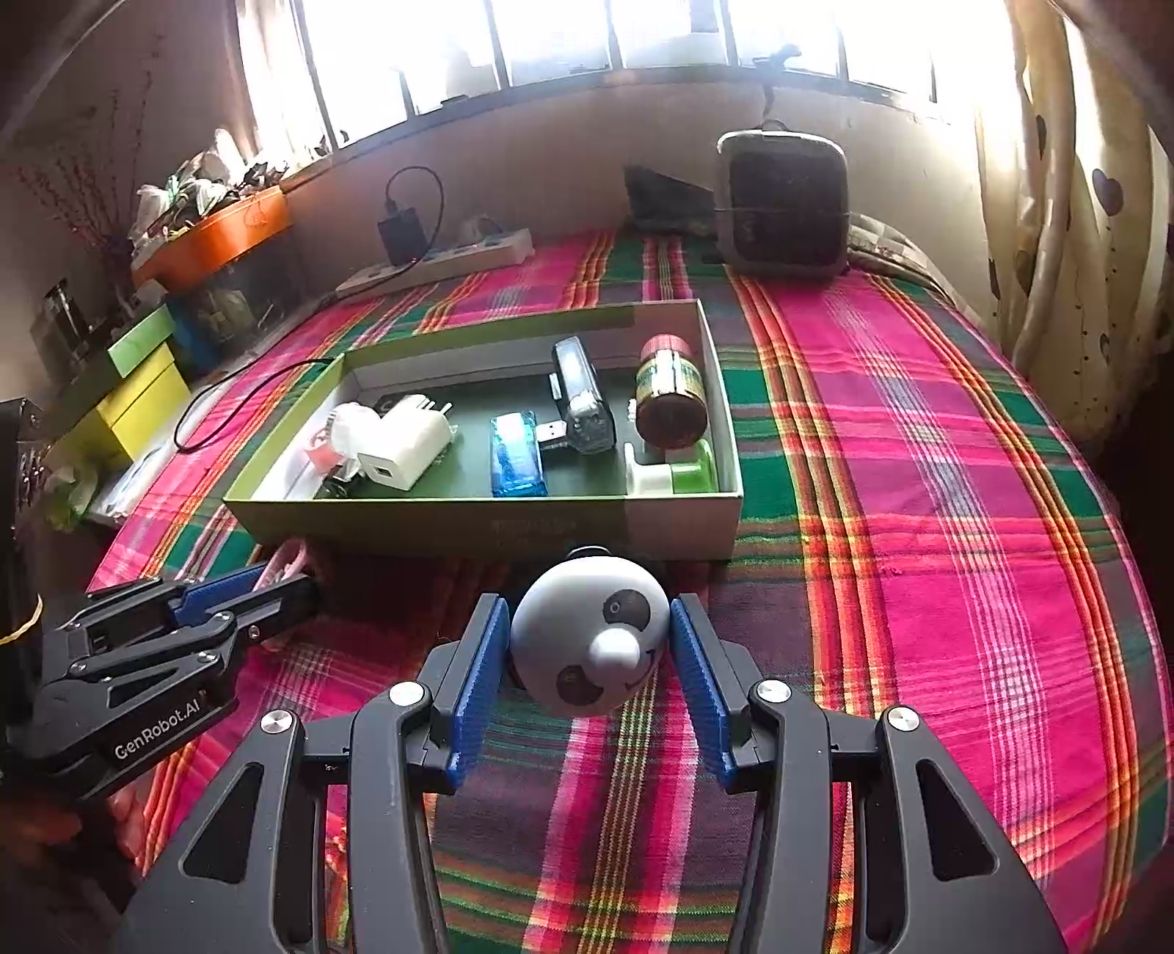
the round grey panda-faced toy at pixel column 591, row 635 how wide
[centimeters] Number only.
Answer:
3.7
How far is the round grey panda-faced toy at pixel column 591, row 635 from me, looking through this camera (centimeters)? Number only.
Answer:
10.7
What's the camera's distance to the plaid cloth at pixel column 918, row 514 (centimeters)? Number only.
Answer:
15.3
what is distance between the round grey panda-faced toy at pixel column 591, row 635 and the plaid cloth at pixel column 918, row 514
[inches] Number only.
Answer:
5.9
